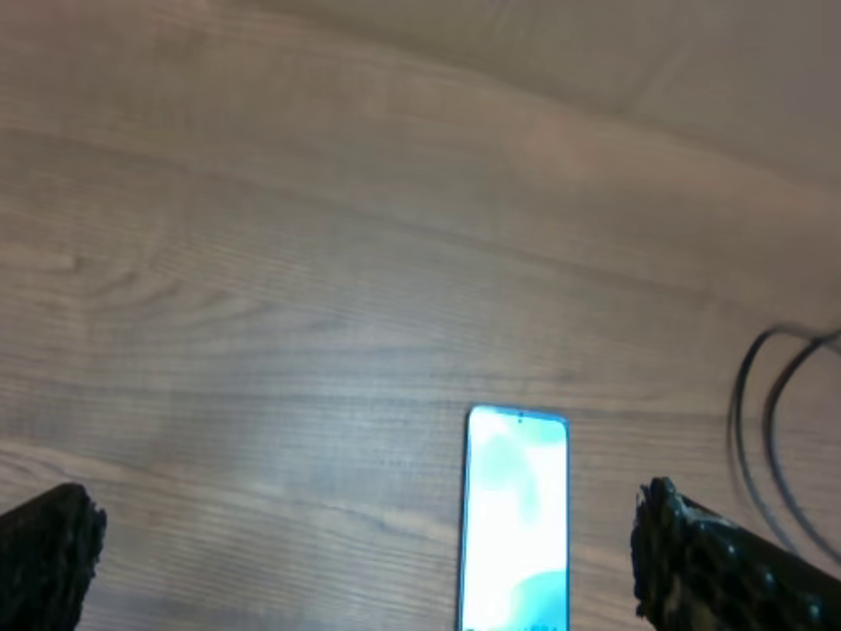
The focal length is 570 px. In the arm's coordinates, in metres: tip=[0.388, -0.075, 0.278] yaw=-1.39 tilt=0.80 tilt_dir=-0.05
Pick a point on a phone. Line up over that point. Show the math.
Phone: pixel (515, 475)
Spot straight below the gripper: (265, 506)
Error right in the picture: about 0.168 m
Error up in the picture: about 0.021 m
Picture right, in the arm's axes = (cos(yaw), sin(yaw)) = (cos(-1.39), sin(-1.39)) = (0.180, -0.984)
Picture up, in the arm's axes = (-sin(yaw), cos(yaw)) = (0.984, 0.180)
Move = error right * picture right + error up * picture up = 0.168 * (0.180, -0.984) + 0.021 * (0.984, 0.180) = (0.051, -0.162) m
New position = tip + move = (0.388, -0.075) + (0.051, -0.162) = (0.439, -0.237) m
Length of the move = sqrt(0.051^2 + (-0.162)^2) = 0.170 m
Lined up already (within 0.02 m)? 0.170 >= 0.02, so no
